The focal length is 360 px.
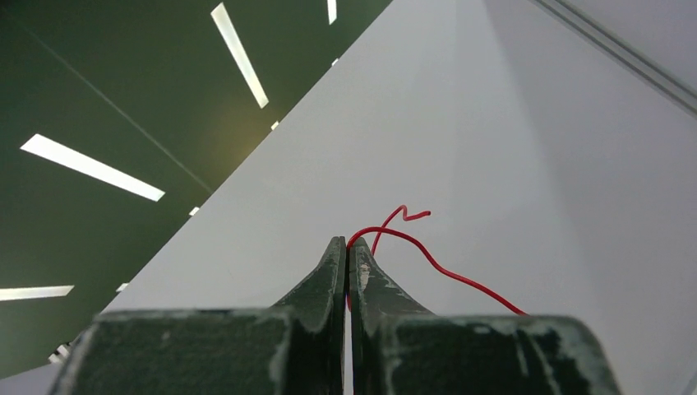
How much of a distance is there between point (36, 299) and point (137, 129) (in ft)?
4.005

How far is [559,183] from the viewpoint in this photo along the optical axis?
2.419 feet

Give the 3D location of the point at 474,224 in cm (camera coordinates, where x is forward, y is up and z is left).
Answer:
(72.1, -5.2, -24.4)

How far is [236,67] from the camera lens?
220.6cm

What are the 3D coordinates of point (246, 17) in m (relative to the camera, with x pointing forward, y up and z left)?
(2.024, 1.036, 0.616)

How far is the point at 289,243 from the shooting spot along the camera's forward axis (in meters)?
0.711

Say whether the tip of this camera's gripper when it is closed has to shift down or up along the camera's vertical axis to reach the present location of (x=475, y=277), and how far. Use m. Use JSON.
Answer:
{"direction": "down", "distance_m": 0.138}

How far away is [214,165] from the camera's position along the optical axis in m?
2.693

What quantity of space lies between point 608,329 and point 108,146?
215.9 cm

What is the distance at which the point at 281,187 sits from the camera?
0.731 meters

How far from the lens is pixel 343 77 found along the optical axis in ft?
2.549

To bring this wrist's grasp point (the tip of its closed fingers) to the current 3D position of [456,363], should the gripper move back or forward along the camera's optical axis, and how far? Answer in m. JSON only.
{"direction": "back", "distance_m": 0.119}

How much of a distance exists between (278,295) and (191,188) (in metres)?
2.235

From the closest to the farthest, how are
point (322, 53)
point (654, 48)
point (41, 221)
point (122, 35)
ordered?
point (654, 48), point (122, 35), point (41, 221), point (322, 53)

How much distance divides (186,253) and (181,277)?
0.047 meters

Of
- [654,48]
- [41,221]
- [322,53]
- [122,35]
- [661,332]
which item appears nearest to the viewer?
[661,332]

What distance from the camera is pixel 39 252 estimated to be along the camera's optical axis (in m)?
1.882

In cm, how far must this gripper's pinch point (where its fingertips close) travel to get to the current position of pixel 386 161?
60.6

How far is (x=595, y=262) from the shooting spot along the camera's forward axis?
70.8cm

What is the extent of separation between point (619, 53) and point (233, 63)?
1993 mm

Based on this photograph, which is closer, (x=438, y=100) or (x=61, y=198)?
(x=438, y=100)

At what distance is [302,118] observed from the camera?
29.89 inches

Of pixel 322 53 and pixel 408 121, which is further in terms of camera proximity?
pixel 322 53

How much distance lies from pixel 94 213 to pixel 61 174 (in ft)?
1.310

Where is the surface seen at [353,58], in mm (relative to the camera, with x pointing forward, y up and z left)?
(785, 309, 1)

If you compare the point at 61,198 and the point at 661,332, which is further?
the point at 61,198

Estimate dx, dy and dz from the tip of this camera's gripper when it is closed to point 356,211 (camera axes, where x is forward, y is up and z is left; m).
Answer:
(0.575, -0.007, -0.006)
